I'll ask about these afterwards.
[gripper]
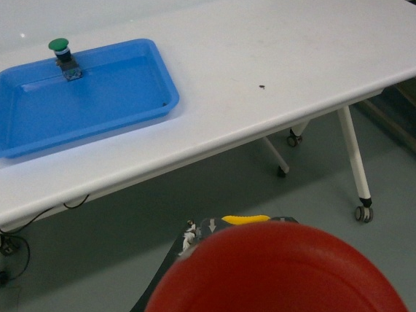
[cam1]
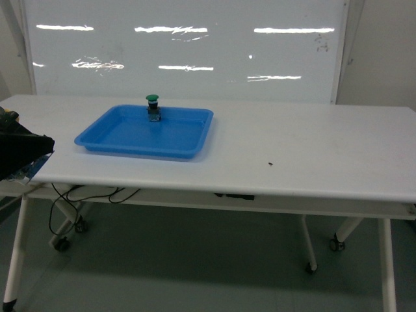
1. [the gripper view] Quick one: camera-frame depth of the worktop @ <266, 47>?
26.2 inches
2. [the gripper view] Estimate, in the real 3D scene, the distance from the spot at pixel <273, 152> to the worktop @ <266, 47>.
27.1 inches
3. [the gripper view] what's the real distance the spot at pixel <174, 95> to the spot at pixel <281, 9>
18.1 inches
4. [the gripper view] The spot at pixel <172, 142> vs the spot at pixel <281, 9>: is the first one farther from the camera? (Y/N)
N
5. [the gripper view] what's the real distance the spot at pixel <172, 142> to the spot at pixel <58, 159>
7.4 inches
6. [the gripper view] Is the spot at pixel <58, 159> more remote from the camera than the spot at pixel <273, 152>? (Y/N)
N
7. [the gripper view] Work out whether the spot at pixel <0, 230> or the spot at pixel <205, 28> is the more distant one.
the spot at pixel <205, 28>
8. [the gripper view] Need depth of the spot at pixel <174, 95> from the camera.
20.5 inches
